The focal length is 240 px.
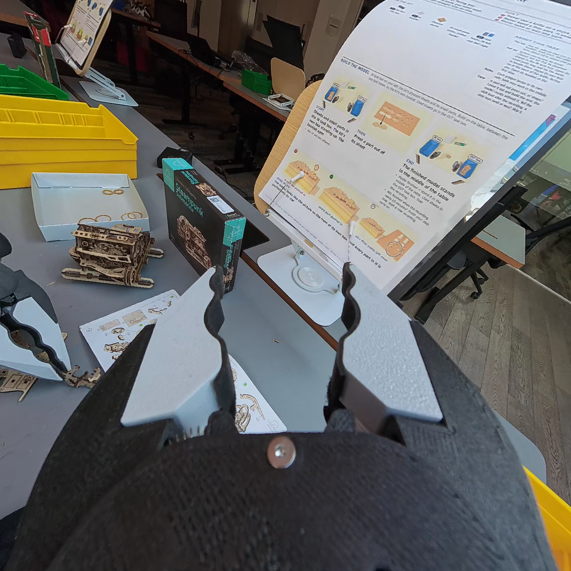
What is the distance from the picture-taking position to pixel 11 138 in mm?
432

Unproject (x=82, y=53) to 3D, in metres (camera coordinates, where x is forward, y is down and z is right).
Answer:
(0.824, -0.796, -0.698)

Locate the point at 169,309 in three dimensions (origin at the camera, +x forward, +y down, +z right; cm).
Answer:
(9.7, 1.0, -4.7)

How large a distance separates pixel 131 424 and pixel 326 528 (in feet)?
0.16

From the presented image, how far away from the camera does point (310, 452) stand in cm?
5.0

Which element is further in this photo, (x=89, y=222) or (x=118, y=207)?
(x=118, y=207)

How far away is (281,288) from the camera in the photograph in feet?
1.69

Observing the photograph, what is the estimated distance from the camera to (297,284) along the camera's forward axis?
0.54m

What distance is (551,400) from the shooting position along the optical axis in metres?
1.64

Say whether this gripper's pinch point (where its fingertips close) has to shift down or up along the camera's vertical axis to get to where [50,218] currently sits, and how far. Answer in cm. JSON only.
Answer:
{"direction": "up", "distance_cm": 11.6}

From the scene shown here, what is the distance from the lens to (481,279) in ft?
7.88

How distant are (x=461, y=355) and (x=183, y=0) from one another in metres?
6.14

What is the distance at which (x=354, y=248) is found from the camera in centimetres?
37.7

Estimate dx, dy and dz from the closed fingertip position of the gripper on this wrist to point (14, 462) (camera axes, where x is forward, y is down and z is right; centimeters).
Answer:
(9.0, 19.3, -27.3)

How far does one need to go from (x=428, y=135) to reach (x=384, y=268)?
177 millimetres

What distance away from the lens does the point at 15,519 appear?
8.26 inches

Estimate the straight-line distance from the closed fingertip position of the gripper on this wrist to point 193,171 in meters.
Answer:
0.34

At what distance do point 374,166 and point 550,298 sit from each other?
3.86 meters

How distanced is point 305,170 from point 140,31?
497.4cm

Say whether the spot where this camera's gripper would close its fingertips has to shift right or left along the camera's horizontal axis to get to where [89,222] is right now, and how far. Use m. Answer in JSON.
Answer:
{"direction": "left", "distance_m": 0.393}

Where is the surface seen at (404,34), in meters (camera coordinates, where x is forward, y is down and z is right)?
(0.324, -0.340, 0.161)

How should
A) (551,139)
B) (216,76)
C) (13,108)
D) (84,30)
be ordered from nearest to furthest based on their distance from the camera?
(551,139), (13,108), (84,30), (216,76)

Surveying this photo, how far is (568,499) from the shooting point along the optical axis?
1.19m

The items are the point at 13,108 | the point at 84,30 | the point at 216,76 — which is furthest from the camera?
the point at 216,76

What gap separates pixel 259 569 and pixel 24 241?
1.959 ft

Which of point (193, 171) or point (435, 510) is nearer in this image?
point (435, 510)
